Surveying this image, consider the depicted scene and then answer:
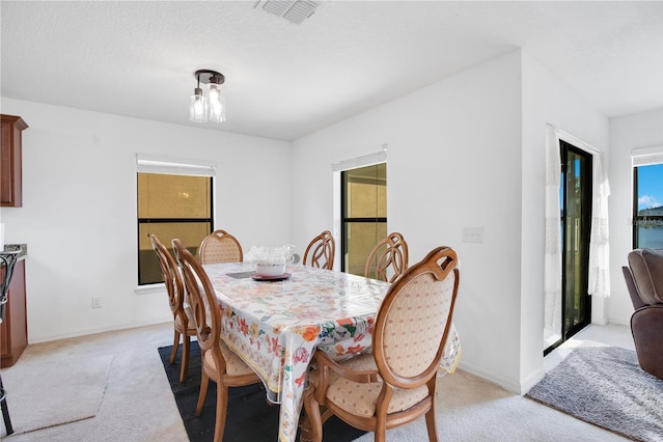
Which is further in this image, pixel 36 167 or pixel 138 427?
pixel 36 167

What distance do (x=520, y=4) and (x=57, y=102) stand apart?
390 centimetres

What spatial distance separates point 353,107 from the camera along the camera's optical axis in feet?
11.3

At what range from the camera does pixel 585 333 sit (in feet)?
11.4

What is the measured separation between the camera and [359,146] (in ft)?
12.0

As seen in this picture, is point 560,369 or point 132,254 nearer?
point 560,369

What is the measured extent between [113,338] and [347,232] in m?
2.71

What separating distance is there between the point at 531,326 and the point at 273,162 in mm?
3621

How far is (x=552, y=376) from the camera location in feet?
8.18

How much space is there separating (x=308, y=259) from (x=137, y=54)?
2.94 m

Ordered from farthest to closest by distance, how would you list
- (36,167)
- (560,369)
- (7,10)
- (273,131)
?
(273,131)
(36,167)
(560,369)
(7,10)

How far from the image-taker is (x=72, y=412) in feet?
6.67

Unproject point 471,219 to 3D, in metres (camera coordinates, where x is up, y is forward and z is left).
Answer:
(0.01, 2.56, -1.06)

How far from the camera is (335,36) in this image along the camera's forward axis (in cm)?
210

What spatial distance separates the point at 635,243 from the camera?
363cm

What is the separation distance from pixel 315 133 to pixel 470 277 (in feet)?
8.94

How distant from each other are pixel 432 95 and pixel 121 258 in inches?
140

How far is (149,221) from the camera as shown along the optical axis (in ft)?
12.8

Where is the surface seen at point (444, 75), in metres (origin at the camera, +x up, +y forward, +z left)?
(1.15, 2.67, -0.89)

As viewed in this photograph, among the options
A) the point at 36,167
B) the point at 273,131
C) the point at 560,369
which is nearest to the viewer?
the point at 560,369

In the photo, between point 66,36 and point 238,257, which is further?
point 238,257

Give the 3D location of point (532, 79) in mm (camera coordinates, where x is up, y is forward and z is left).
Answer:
(989, 2353, -1405)

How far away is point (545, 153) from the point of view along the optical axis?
2.49m
